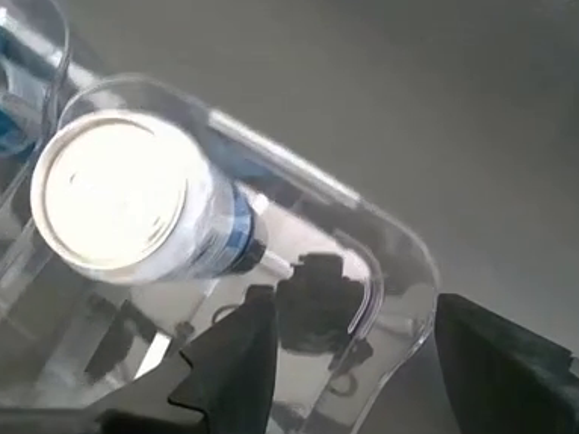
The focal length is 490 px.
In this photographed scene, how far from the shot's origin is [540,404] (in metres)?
0.065

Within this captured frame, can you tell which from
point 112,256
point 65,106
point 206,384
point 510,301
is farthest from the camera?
point 65,106

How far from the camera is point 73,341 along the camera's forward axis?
300 mm

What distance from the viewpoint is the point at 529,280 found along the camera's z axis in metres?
0.288

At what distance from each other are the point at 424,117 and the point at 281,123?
89 mm

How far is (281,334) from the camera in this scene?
0.962 feet

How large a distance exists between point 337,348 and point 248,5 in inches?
8.82

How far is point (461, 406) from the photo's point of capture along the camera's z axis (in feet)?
0.296

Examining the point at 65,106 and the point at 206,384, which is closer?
the point at 206,384

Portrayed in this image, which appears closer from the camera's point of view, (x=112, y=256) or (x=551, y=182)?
(x=112, y=256)

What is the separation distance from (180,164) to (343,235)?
0.145 meters

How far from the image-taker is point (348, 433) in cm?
28.5

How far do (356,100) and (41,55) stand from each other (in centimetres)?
20.5

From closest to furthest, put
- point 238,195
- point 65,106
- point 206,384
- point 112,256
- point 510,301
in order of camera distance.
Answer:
point 206,384, point 112,256, point 238,195, point 510,301, point 65,106

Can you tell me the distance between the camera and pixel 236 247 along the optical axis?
9.90 inches

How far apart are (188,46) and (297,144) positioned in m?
0.096

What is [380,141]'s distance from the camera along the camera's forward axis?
0.995 ft

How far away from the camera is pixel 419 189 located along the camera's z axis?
0.299m

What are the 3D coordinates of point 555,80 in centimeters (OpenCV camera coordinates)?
(16.8, -8.6, 30.0)

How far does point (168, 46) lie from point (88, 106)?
0.210 ft

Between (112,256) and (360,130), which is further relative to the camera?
(360,130)

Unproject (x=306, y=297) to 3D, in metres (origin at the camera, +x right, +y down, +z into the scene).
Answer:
(0.010, 0.048, 0.295)

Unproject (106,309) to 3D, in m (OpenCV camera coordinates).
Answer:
(-0.111, 0.056, 0.301)
